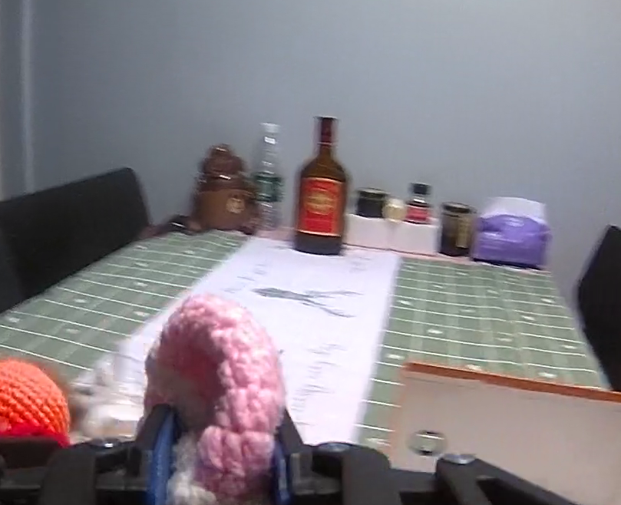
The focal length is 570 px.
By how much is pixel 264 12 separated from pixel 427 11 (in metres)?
0.34

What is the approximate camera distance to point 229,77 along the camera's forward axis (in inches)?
47.48

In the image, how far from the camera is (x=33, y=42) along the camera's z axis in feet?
4.19

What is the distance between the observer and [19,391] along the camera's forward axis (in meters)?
0.18

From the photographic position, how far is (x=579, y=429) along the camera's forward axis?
405 mm

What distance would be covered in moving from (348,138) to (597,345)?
2.131 ft

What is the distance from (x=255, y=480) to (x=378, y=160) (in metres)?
1.12

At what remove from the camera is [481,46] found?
108.9 cm

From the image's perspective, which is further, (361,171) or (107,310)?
(361,171)

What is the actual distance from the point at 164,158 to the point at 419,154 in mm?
572

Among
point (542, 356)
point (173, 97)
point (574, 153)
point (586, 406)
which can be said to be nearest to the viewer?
point (586, 406)

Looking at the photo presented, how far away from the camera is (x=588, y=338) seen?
2.842ft

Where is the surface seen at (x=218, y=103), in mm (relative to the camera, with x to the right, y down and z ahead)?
(-196, -329, 1224)

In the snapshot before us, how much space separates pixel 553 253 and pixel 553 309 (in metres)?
0.32

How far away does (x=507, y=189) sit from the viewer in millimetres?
1152

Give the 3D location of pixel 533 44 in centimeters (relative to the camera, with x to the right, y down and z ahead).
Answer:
(46.9, -42.5, 106.5)

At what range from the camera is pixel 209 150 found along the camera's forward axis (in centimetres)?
125.6

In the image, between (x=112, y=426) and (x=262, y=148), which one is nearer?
(x=112, y=426)

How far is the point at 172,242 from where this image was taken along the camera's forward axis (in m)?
1.09

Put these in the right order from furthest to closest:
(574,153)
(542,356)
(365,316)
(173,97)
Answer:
(173,97) → (574,153) → (365,316) → (542,356)

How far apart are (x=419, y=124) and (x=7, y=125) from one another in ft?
3.41

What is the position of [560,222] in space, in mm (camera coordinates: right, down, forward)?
(536, -69, 1144)

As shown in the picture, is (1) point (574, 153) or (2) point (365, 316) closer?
(2) point (365, 316)
